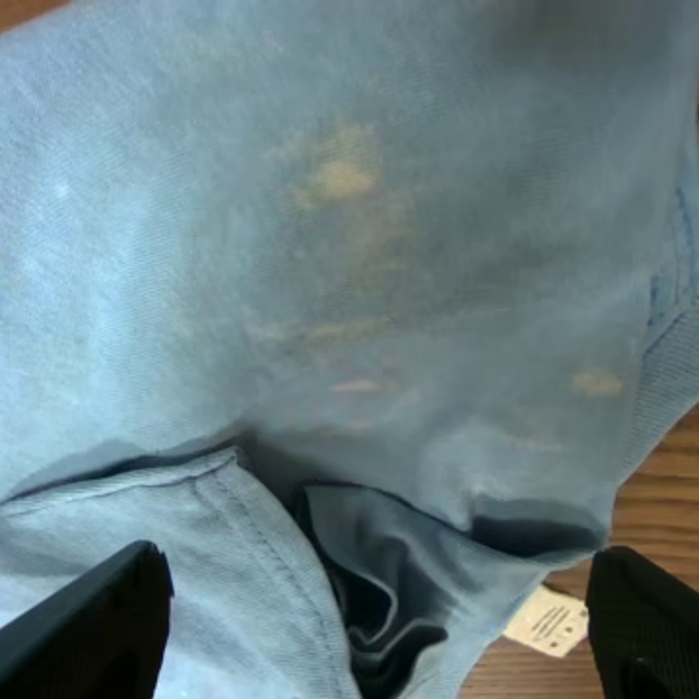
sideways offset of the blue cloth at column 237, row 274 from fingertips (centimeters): left by 3
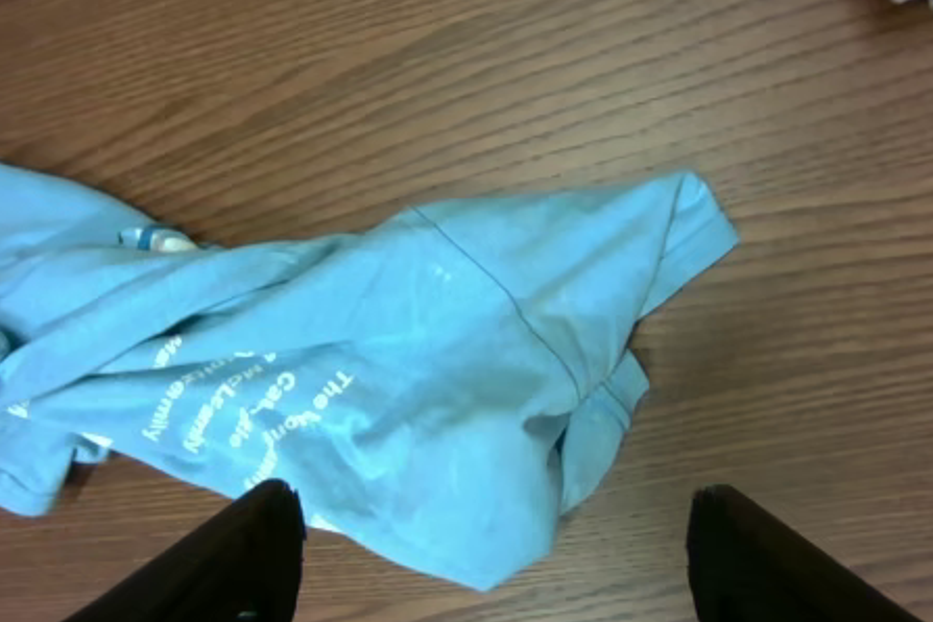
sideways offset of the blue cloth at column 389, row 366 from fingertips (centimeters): left by 5
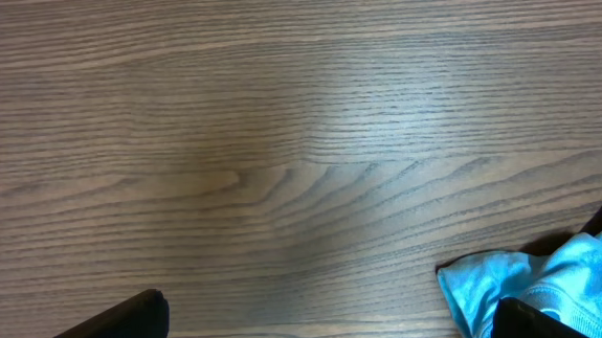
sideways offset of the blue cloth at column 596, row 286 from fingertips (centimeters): right by 18
